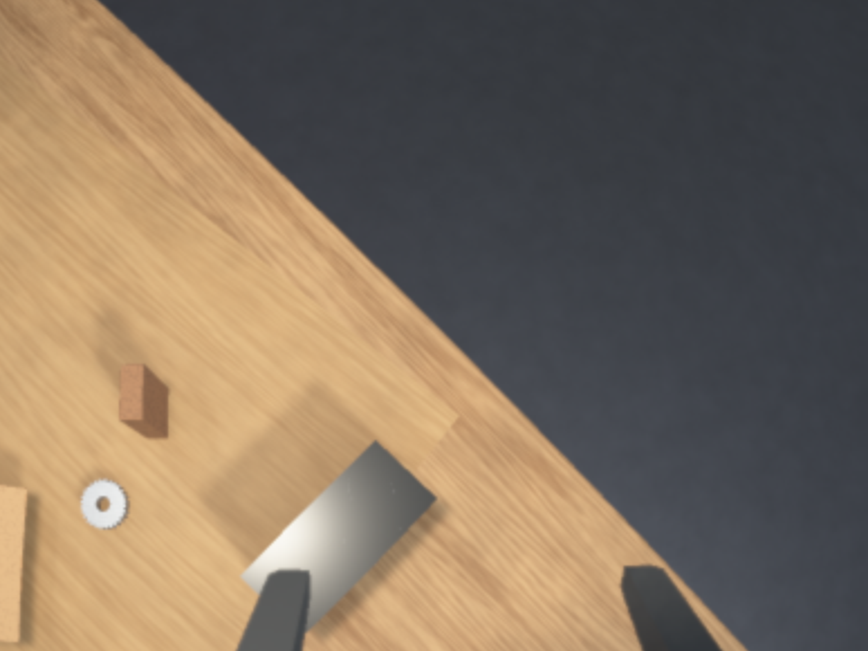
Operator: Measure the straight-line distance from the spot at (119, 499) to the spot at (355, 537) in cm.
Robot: about 16 centimetres
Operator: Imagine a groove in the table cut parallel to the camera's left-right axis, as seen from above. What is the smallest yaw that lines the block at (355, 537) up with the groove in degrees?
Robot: about 47 degrees
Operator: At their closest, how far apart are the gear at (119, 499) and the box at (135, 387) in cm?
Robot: about 4 centimetres
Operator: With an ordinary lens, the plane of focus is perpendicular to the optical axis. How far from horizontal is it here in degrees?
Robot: about 20 degrees
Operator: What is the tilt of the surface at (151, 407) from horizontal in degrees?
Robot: about 89 degrees
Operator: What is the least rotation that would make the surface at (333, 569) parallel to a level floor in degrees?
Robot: about 0 degrees
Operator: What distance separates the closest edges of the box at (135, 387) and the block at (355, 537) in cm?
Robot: about 10 centimetres
